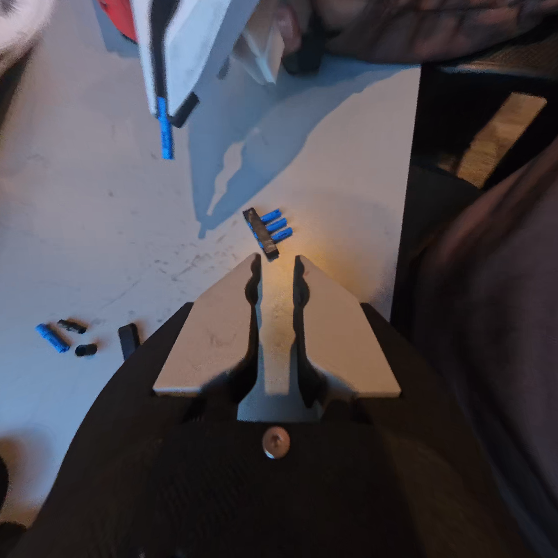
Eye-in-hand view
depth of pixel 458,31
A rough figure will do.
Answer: around 17 centimeters
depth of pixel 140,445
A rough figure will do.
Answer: around 5 centimeters
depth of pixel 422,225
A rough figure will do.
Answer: around 26 centimeters
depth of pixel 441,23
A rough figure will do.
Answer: around 17 centimeters
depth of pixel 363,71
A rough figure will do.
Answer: around 20 centimeters
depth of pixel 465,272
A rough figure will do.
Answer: around 17 centimeters
